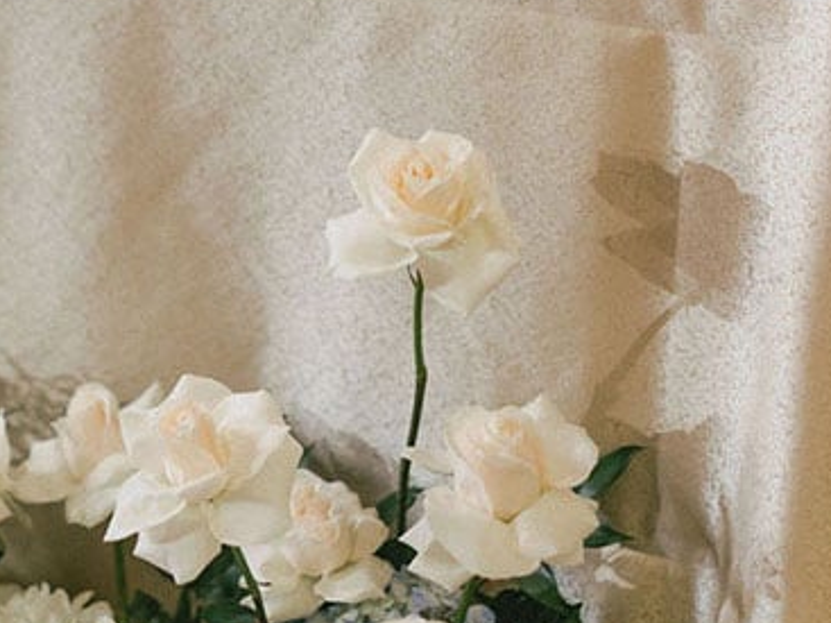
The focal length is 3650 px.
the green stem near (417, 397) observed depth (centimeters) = 209.3
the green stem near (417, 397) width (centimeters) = 0.5
